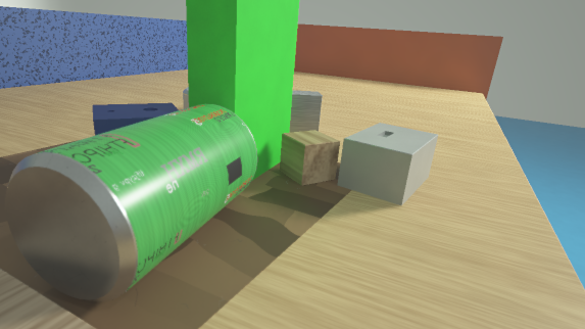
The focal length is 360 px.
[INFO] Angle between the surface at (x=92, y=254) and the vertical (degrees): 0
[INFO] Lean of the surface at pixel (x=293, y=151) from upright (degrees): 0
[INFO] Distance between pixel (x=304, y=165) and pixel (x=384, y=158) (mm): 59
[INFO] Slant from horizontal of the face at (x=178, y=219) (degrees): 89
